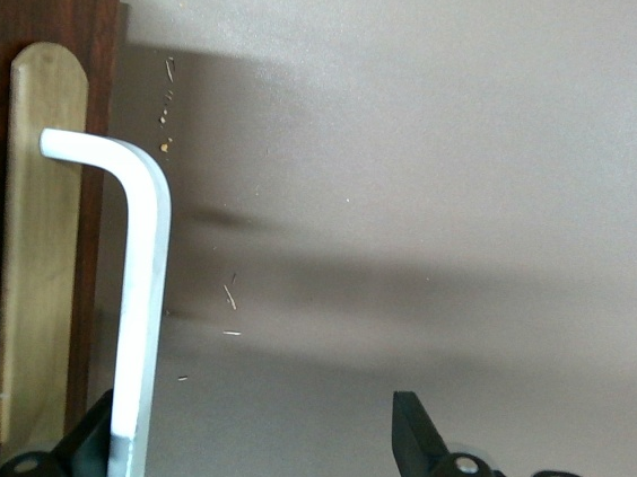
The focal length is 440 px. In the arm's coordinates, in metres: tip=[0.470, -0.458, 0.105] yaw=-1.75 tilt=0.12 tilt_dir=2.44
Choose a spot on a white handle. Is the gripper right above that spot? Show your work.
White handle: at (141, 299)
Spot straight below the gripper: (287, 298)
Offset right in the image ≈ -0.027 m
Offset up in the image ≈ 0.053 m
Image right, in the arm's axes = (cos(yaw), sin(yaw)) = (cos(-1.75), sin(-1.75)) = (-0.178, -0.984)
Image up, in the arm's axes = (-sin(yaw), cos(yaw)) = (0.984, -0.178)
Move = offset right * image right + offset up * image up = -0.027 * (-0.178, -0.984) + 0.053 * (0.984, -0.178) = (0.057, 0.017) m
New position = tip + move = (0.470, -0.458) + (0.057, 0.017) = (0.527, -0.441) m
Distance to move = sqrt(0.057^2 + 0.017^2) = 0.059 m
Lined up (within 0.02 m)? 0.059 >= 0.02, so no
